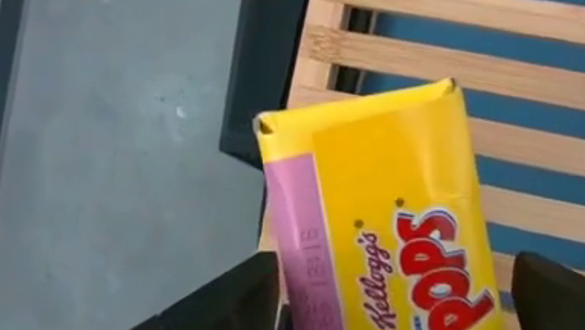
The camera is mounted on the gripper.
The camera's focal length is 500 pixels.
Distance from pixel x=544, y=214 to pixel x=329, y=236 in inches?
5.5 inches.
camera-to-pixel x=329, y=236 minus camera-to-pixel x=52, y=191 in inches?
-50.5 inches.
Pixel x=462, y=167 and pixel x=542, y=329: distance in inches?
1.3 inches.
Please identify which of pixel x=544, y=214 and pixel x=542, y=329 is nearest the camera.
Pixel x=542, y=329.
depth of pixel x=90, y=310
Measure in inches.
52.6 inches.
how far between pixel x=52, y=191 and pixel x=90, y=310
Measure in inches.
12.9 inches.
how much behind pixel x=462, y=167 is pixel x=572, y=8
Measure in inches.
4.2 inches.
